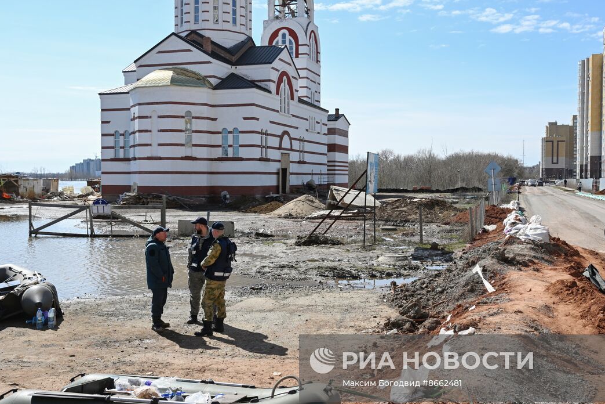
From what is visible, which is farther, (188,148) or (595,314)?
(188,148)

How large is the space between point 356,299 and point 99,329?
5106mm

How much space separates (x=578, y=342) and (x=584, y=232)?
59.3ft

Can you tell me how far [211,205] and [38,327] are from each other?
3042 cm

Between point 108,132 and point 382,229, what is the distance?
26.5 m

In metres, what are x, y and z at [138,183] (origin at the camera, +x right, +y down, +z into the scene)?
(-11.61, -1.34, 38.91)

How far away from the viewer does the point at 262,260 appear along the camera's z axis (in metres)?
17.1

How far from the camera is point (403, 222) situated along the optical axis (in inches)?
1169

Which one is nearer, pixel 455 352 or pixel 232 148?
pixel 455 352

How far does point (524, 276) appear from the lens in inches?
431

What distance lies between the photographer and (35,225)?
28592mm

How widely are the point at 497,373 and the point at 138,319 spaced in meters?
6.80

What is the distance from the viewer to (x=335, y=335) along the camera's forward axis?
8.85 metres

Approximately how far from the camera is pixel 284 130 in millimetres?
45986

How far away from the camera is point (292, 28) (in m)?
52.6

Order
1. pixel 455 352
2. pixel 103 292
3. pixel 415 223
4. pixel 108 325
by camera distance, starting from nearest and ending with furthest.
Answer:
1. pixel 455 352
2. pixel 108 325
3. pixel 103 292
4. pixel 415 223

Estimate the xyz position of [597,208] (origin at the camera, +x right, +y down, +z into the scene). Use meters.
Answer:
(20.41, 0.41, 38.27)

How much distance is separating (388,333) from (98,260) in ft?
39.1

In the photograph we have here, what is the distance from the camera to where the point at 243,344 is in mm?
8605

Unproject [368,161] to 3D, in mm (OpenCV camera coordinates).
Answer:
(2320, -1436, 19259)

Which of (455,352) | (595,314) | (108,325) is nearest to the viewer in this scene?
(455,352)

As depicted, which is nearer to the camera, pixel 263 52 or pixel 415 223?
pixel 415 223

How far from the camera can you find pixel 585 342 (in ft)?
22.7
